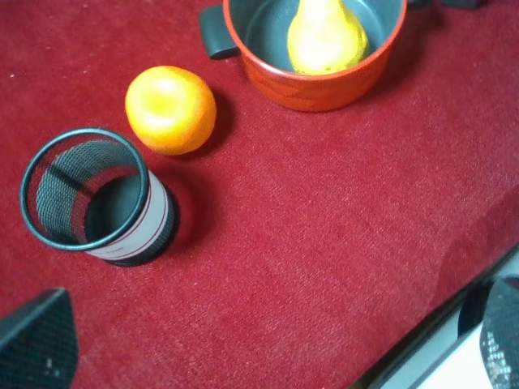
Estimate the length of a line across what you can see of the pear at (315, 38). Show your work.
Physical size: about 6.7 cm
Endpoints: (287, 38), (367, 38)
Apparent size = 367 - 287 = 80 px
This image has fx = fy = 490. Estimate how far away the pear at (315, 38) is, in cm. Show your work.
Distance = focal length * physical size / apparent size = 490 * 6.7 / 80 = 41.0 cm
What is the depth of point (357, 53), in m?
0.40
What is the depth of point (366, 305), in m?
0.40
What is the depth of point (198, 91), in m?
0.40
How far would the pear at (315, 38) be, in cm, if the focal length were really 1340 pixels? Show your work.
Distance = focal length * physical size / apparent size = 1340 * 6.7 / 80 = 112.2 cm
